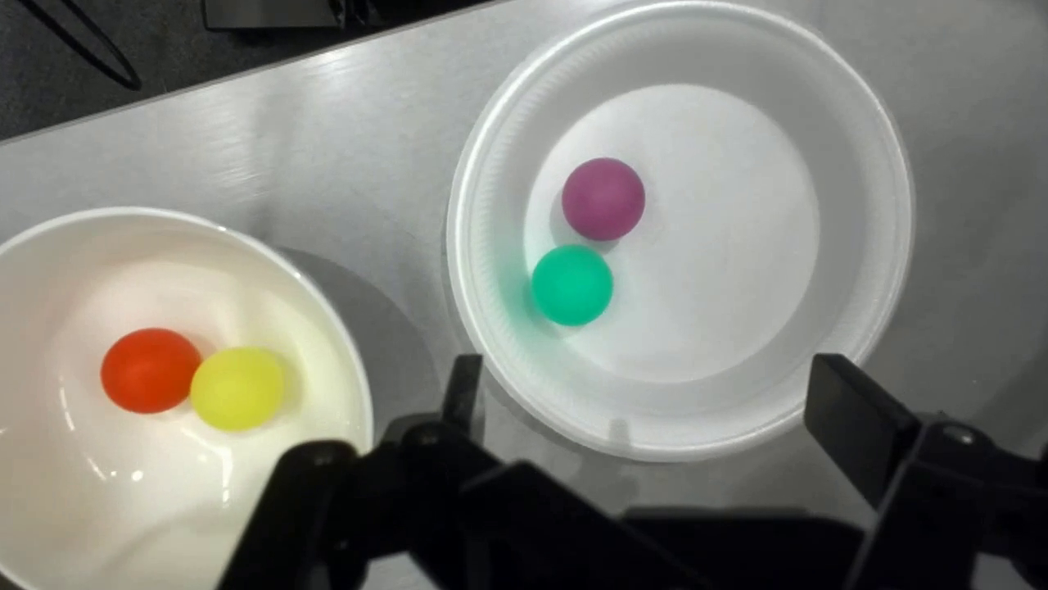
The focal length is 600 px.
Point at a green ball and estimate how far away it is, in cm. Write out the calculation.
Location: (573, 273)
Edges: (531, 285), (612, 285)
Size in pixels = 612 - 531 = 81 px
Real size ≈ 3.9 cm
Distance from the camera = focal length * real size / size in pixels = 600 * 3.9 / 81 = 28.9 cm
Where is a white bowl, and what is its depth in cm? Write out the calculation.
Location: (693, 88)
Edges: (505, 388), (847, 65)
Size in pixels = sqrt((847 - 505)^2 + (388 - 65)^2) = 470 px
Real size ≈ 22.2 cm
Distance from the camera = focal length * real size / size in pixels = 600 * 22.2 / 470 = 28.3 cm
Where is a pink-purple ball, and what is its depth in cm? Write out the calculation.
Location: (602, 197)
Edges: (562, 199), (644, 199)
Size in pixels = 644 - 562 = 82 px
Real size ≈ 3.9 cm
Distance from the camera = focal length * real size / size in pixels = 600 * 3.9 / 82 = 28.5 cm
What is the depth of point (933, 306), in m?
0.33
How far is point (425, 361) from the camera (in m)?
0.32
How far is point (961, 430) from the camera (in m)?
0.12
